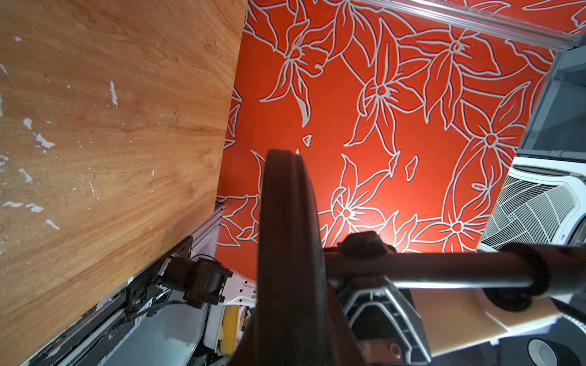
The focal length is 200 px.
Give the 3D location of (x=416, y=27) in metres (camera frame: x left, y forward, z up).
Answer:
(-0.370, 0.631, 0.430)

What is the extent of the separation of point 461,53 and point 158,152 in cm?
86.2

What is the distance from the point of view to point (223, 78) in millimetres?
544

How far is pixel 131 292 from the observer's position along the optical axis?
0.375 meters

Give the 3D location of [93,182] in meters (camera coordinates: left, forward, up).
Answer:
(0.262, 0.265, -0.007)

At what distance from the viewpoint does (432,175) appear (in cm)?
69.5

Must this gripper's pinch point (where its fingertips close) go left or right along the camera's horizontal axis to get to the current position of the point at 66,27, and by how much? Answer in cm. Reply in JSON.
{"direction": "left", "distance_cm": 22.7}

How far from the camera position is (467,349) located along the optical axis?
0.497 feet

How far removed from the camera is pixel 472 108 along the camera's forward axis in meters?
0.655

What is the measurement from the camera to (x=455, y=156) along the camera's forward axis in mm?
680

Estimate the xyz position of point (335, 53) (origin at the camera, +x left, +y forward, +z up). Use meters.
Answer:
(-0.124, 0.660, 0.371)

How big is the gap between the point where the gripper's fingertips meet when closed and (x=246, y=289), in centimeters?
45.4

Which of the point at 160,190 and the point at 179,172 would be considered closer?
the point at 160,190

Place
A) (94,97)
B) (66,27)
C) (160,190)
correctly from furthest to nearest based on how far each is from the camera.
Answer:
(160,190)
(94,97)
(66,27)

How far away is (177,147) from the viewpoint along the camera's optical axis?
418mm

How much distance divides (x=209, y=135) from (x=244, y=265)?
50.5 cm

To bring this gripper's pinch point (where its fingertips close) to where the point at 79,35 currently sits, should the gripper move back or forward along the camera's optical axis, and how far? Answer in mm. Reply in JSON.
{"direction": "forward", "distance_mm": 118}

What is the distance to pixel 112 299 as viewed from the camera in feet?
1.134

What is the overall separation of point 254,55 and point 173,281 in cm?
64.7

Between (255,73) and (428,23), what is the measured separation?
1.825ft

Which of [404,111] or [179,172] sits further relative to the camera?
[404,111]

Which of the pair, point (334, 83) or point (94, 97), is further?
point (334, 83)

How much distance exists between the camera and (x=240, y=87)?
2.288ft

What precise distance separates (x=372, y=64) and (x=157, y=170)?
2.157 ft

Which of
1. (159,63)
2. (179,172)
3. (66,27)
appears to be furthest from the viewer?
(179,172)

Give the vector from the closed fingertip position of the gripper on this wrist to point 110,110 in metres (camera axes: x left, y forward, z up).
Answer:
(0.241, 0.169, 0.131)

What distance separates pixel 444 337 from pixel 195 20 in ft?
1.778
